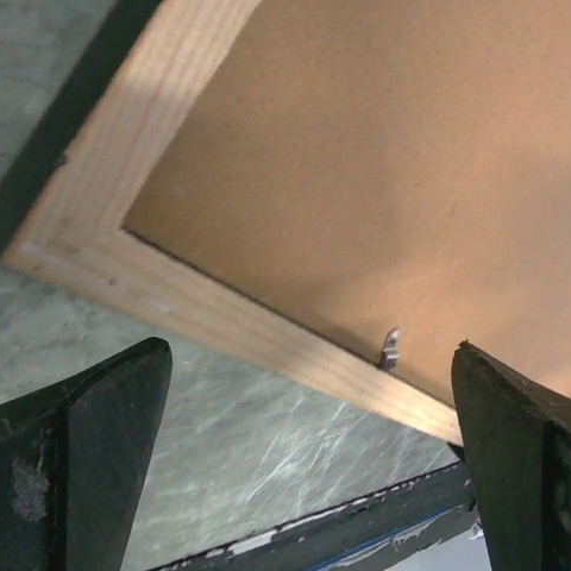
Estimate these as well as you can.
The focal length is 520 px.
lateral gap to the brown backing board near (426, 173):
right by 4.8cm
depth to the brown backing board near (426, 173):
22.9cm
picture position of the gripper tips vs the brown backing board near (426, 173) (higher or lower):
lower
